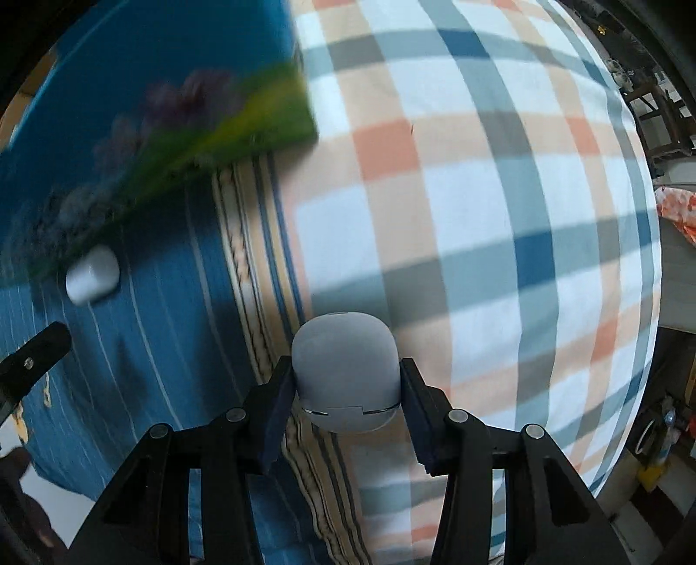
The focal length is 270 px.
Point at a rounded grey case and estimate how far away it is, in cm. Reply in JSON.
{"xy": [345, 373], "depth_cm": 9.9}
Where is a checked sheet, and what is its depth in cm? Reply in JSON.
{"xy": [500, 225], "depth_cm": 12.6}
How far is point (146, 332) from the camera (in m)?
0.152
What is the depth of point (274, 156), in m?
0.128
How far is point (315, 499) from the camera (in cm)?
16.3
